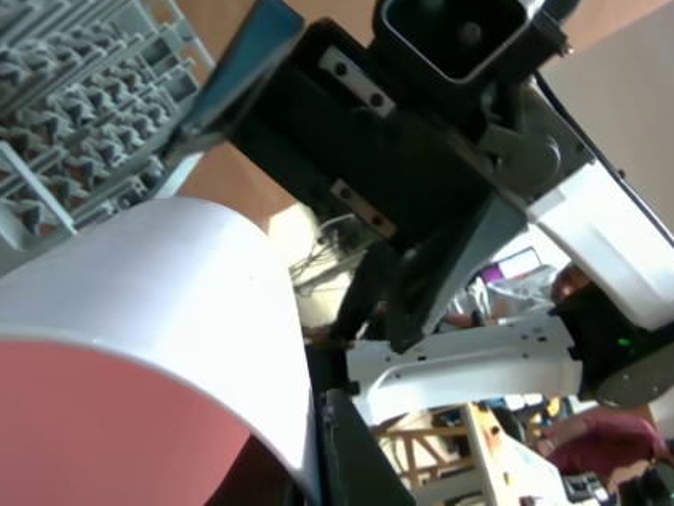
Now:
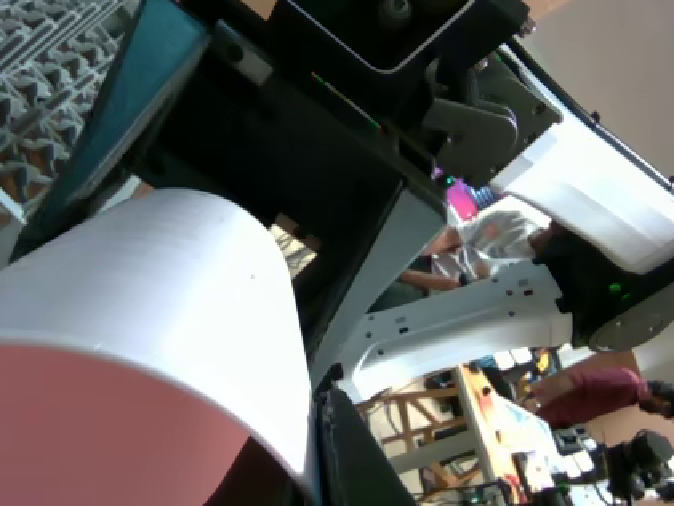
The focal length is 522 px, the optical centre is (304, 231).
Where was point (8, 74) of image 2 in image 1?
[57, 95]
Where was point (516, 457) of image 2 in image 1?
[524, 501]
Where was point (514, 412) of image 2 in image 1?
[523, 454]
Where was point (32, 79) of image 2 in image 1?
[78, 101]
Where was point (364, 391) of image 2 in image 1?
[376, 413]
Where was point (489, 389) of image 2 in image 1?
[497, 429]
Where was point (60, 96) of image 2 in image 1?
[106, 117]
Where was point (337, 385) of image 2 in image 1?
[352, 404]
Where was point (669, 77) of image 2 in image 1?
out of view
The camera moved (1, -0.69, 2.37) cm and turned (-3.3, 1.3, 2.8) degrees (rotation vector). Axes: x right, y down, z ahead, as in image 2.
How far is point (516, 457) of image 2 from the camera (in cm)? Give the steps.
Same point in image 1: (524, 501)
Lens distortion: small
With the camera's turn undone = (524, 501) rotated by (3.3, -1.3, -2.8) degrees = (516, 451)
Shift in y = 451 - 457 = -6 px, too small to triangulate
Depth ≈ 192.9 cm
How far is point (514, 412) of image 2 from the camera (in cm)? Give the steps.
Same point in image 1: (523, 454)
Lens distortion: small
With the camera's turn undone = (523, 454) rotated by (3.3, -1.3, -2.8) degrees = (514, 407)
Shift in y = 407 - 412 = -5 px, too small to triangulate
Depth ≈ 208.1 cm
